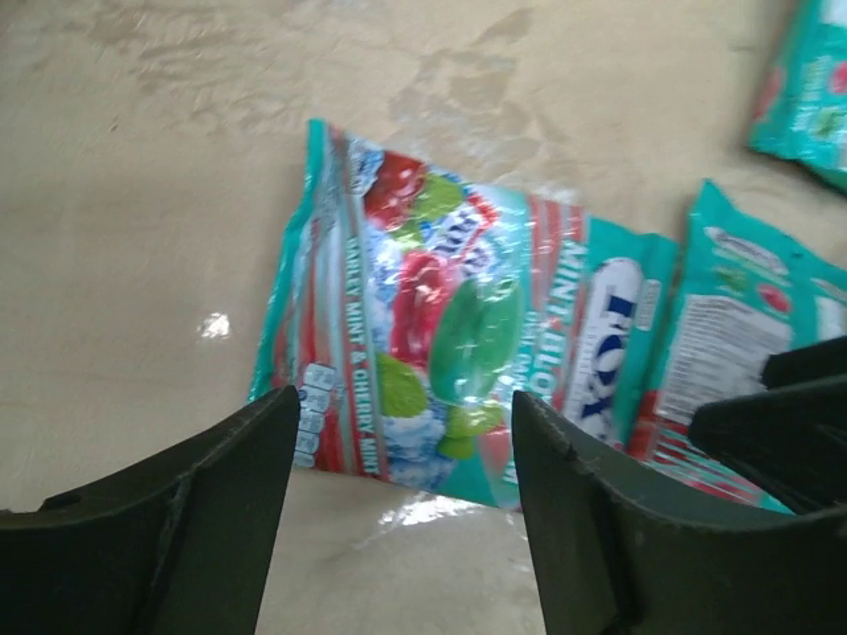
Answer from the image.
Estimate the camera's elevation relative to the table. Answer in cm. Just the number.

22.2

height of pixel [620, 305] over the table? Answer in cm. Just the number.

3.3

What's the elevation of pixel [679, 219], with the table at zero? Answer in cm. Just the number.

0.0

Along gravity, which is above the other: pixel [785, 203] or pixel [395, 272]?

pixel [395, 272]

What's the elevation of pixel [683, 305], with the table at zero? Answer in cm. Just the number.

1.7

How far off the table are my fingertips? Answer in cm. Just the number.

7.3

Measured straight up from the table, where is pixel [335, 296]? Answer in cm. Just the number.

3.2

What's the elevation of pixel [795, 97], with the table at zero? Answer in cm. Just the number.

2.5

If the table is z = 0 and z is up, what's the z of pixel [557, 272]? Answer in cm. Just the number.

3.8

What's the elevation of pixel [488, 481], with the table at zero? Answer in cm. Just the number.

2.6

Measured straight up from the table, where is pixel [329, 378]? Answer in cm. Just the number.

2.9

